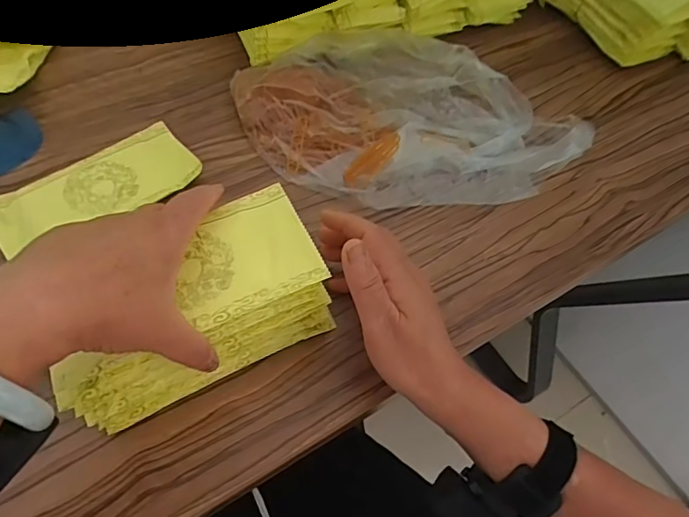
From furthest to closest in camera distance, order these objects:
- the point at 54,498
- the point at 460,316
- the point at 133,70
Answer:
the point at 133,70 > the point at 460,316 > the point at 54,498

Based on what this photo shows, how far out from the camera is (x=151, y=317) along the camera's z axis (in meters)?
0.264

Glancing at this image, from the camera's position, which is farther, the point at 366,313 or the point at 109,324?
the point at 366,313

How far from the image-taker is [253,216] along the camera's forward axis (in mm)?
352

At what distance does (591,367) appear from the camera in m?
1.152

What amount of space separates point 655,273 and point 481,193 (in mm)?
408

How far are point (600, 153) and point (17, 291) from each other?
522mm

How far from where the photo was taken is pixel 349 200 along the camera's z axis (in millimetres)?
466

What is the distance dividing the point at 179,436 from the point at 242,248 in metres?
0.136

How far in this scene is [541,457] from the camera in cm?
32.3

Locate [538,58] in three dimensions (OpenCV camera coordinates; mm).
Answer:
(232, -239, 603)

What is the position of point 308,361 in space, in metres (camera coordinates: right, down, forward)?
(-0.028, 0.078, 0.381)

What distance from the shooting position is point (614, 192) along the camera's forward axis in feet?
1.634

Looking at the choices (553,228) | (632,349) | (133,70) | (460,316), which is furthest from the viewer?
(632,349)

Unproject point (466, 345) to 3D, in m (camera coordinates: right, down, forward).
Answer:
(0.097, 0.069, 0.402)

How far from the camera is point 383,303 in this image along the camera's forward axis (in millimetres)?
322

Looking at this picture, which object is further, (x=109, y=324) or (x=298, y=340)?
(x=298, y=340)

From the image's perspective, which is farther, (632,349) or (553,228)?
(632,349)

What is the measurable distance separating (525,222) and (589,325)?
726 millimetres

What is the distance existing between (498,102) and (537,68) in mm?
122

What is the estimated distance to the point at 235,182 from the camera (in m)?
0.479

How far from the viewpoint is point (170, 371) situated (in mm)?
333

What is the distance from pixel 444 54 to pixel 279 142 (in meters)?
0.192
